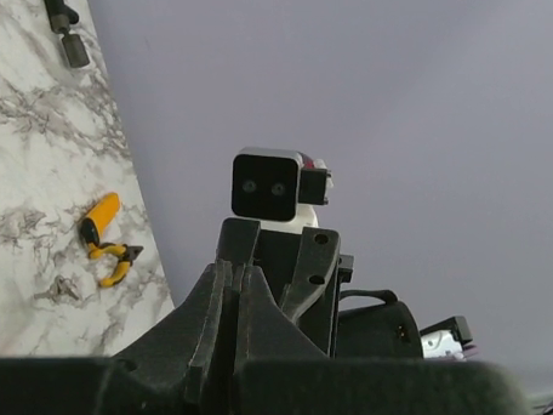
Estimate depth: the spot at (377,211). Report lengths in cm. 82 centimeters
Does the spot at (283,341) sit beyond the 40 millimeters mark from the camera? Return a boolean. true
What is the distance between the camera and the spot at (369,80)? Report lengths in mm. 790 millimeters
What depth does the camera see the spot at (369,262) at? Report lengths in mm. 826 millimeters
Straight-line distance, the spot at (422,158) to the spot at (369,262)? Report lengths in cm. 20 centimeters
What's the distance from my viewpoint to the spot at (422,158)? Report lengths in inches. 31 inches
